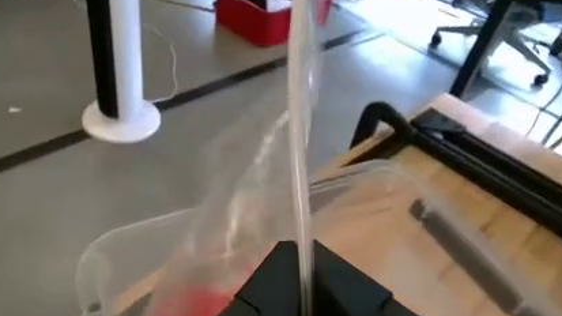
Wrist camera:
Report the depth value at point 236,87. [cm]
I'd say 206.4 cm.

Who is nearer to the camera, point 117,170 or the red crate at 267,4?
Looks like point 117,170.

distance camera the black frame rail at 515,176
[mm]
It's about 616 mm away.

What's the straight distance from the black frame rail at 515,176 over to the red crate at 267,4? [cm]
About 197.9 cm, straight-line.

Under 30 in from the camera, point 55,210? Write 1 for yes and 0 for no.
0

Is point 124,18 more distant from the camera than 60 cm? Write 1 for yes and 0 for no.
1

